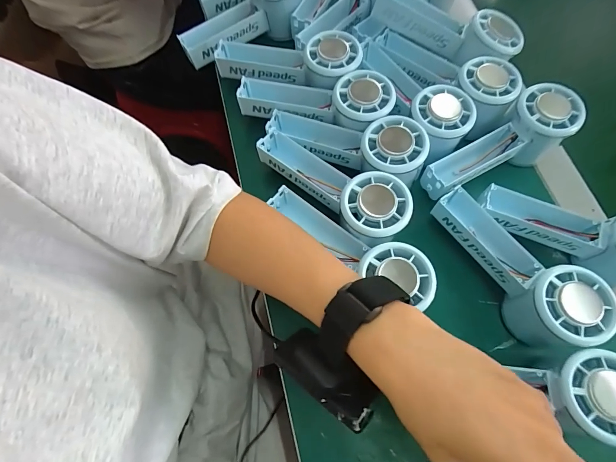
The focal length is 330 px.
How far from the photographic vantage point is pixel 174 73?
2.013ft

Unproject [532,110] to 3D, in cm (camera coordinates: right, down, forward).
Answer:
(20.7, -11.1, 30.2)

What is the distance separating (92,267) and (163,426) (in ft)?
0.418

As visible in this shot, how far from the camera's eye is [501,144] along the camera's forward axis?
1.040 feet

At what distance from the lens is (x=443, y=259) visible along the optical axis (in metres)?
0.328

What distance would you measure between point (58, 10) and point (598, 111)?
1.080m

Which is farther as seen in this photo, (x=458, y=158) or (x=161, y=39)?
(x=161, y=39)

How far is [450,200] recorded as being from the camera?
30.0 centimetres

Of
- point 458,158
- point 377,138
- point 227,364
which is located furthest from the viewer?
point 227,364

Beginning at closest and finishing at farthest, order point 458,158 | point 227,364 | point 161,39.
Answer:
point 458,158 < point 227,364 < point 161,39

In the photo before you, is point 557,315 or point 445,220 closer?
point 557,315

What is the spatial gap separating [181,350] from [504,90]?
0.385m

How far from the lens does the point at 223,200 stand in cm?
25.4

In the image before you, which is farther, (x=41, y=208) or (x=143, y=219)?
(x=143, y=219)

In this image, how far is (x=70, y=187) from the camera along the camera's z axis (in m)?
0.184

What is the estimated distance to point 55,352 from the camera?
0.167m

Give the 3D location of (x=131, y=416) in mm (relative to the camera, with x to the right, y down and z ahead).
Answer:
(-102, 107, 194)

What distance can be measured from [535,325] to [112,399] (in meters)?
0.306

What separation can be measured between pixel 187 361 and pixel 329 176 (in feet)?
0.708

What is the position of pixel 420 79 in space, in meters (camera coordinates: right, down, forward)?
(0.119, -0.160, 0.352)

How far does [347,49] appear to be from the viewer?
329 millimetres

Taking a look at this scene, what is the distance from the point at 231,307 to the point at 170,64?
1.463 feet

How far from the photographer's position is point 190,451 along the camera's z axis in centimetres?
34.7
